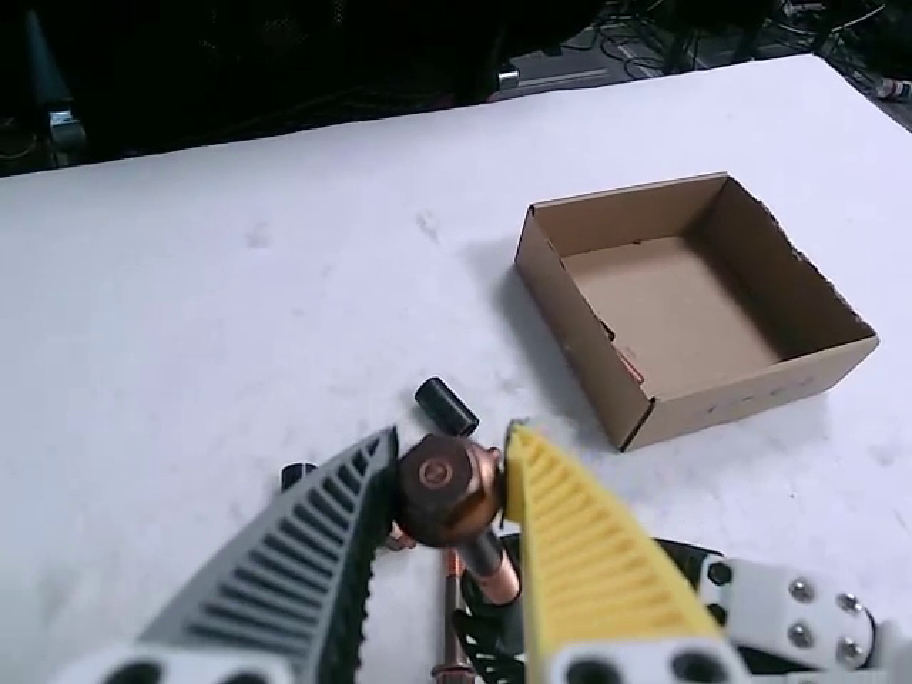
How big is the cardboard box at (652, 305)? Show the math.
Real size ≈ 16.2 cm
Edges: (557, 336), (806, 257)
Size in the image = √((806 − 557)² + (336 − 257)²) = 261 px
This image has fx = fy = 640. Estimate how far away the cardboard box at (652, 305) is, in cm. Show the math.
Depth = focal length × real size / size in the image = 640 × 16.2 / 261 = 39.7 cm
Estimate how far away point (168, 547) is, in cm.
28.8
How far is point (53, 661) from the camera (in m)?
0.256
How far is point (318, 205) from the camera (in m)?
0.428
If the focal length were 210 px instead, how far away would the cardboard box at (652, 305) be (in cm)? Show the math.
Depth = focal length × real size / size in the image = 210 × 16.2 / 261 = 13.0 cm
